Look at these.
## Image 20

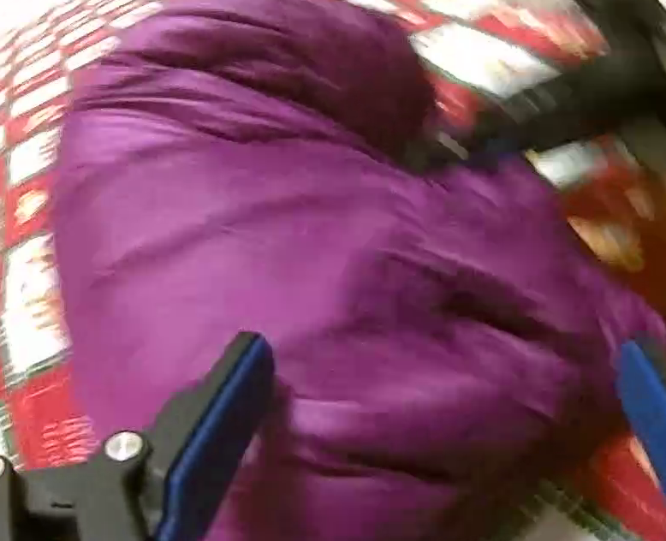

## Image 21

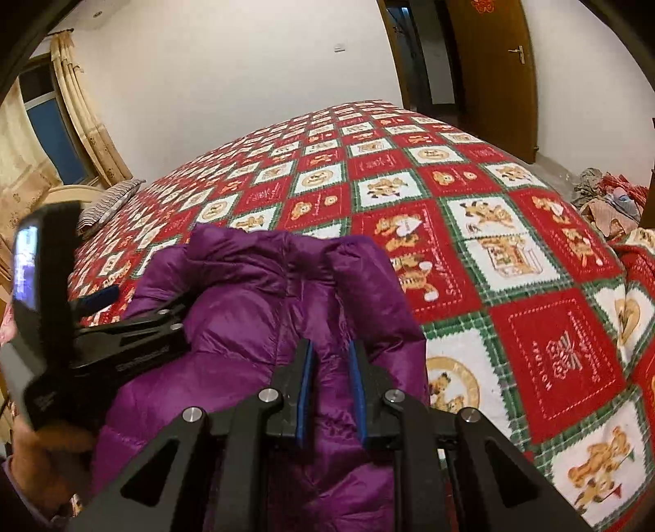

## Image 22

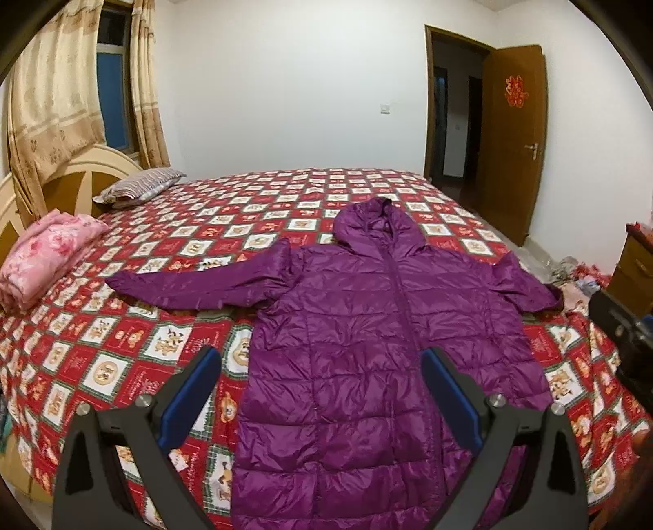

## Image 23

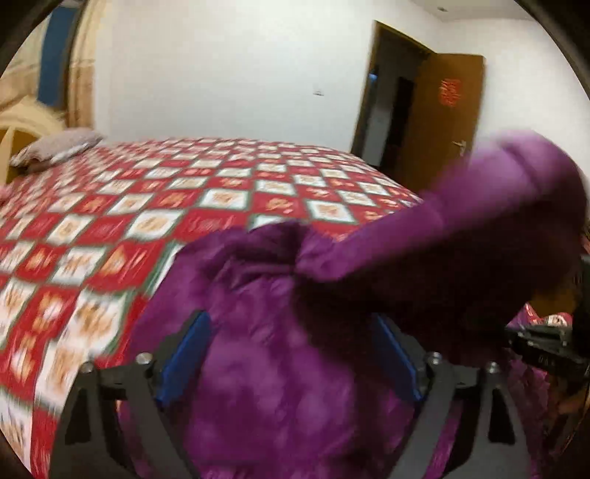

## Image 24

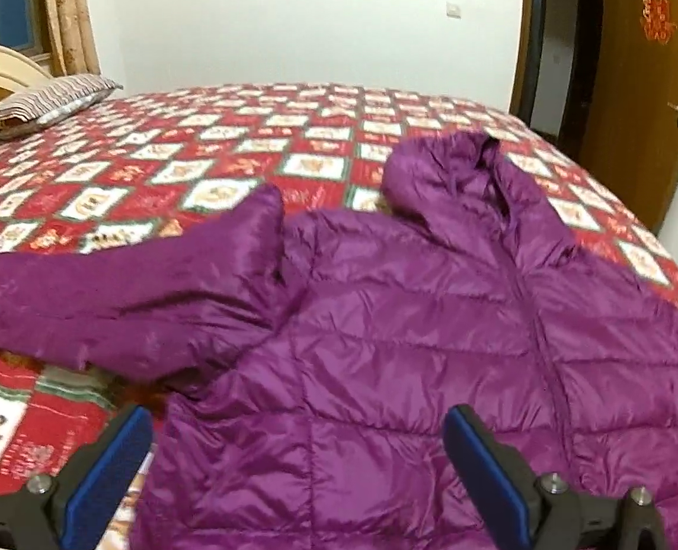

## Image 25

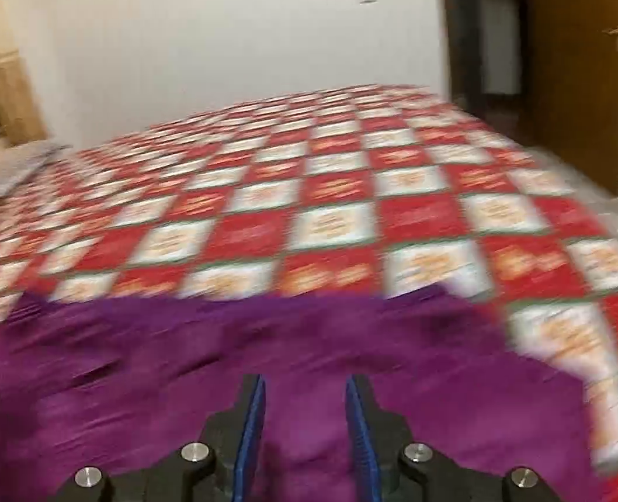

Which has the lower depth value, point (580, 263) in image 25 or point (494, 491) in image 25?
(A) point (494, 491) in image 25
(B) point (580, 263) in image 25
A
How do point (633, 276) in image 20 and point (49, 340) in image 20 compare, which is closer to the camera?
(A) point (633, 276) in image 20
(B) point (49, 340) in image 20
A
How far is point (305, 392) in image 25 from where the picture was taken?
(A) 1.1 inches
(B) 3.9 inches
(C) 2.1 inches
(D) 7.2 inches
D
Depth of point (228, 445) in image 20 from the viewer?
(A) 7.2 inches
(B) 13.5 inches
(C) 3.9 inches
C
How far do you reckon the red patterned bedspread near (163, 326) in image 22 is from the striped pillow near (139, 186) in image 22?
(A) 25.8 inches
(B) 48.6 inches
B
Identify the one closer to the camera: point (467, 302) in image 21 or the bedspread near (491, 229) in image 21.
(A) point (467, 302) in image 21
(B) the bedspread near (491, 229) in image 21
A
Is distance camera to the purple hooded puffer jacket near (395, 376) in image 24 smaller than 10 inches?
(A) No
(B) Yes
B
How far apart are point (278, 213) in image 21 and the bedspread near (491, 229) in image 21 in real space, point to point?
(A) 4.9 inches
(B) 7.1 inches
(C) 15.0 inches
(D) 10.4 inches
D
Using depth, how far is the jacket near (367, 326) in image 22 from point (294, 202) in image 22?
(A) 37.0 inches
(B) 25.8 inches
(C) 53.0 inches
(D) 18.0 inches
B
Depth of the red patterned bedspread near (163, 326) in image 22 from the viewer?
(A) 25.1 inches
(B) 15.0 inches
B
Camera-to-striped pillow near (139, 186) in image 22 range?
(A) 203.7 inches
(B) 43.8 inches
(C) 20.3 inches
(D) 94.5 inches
B
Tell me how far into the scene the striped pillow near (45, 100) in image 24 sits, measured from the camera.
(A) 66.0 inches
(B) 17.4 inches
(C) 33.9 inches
C
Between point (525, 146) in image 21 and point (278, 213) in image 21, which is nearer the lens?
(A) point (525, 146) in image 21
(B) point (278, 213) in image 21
B
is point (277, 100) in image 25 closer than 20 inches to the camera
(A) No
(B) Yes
A
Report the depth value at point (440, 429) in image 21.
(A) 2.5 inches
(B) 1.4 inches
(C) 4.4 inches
A
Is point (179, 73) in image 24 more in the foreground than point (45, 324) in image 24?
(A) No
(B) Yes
A
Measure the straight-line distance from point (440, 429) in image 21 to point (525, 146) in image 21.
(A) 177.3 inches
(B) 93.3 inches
B
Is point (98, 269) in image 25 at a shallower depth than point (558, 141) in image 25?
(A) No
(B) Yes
B
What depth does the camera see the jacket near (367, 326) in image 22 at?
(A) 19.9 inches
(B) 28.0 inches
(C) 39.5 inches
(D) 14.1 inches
D
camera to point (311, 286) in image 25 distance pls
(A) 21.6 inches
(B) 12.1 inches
B
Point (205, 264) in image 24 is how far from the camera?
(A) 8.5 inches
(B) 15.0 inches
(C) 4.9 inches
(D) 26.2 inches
A
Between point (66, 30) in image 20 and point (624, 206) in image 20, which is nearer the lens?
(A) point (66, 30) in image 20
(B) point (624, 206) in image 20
B
